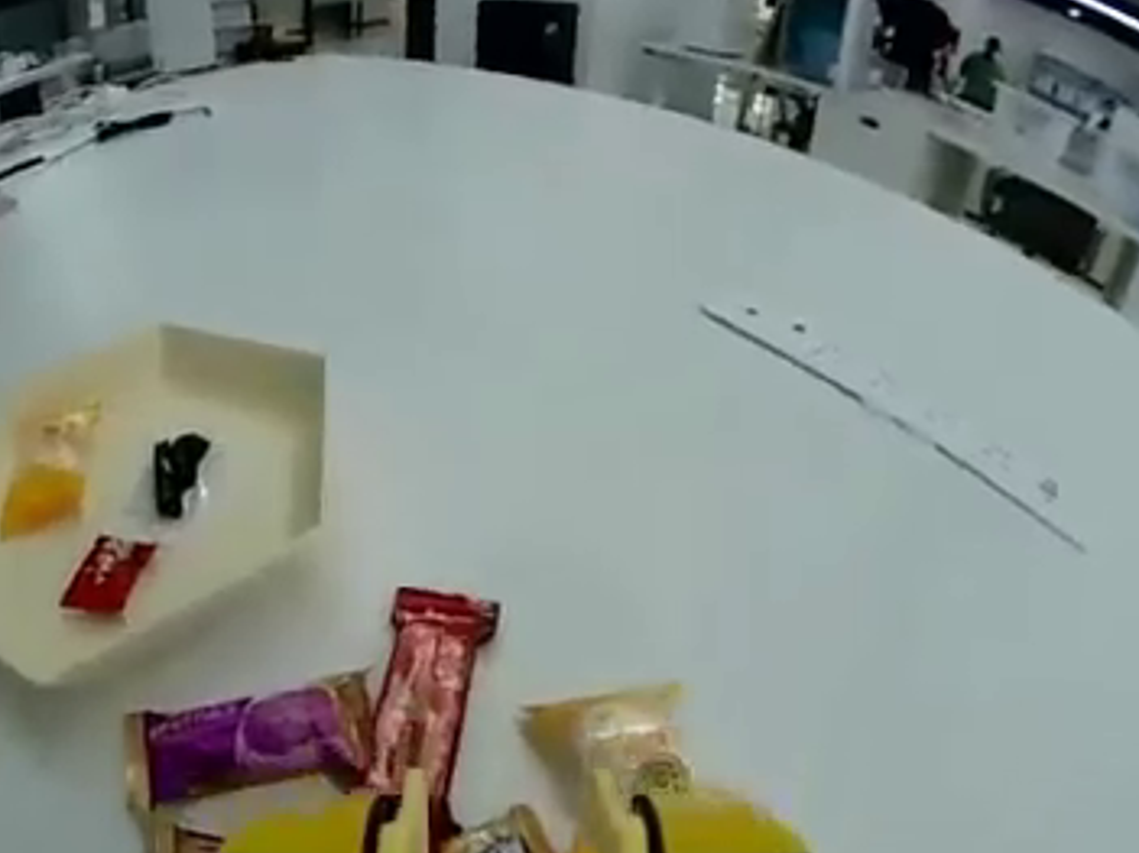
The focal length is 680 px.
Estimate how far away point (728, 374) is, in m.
0.380
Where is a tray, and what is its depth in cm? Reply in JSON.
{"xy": [167, 384], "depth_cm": 33.4}
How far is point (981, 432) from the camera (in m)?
0.359
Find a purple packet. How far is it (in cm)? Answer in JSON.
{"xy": [290, 734], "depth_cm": 18.9}
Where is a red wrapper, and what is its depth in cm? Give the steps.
Position in the image: (442, 627)
Edge pixels: (383, 691), (465, 711)
Size in pixels = √((465 − 383)² + (711 − 691)²) = 84 px
Actual size ≈ 2.7 cm
Distance = focal length × actual size / size in pixels = 680 × 2.7 / 84 = 21.9 cm
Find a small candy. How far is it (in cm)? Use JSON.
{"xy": [118, 562], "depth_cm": 23.1}
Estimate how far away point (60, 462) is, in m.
0.268
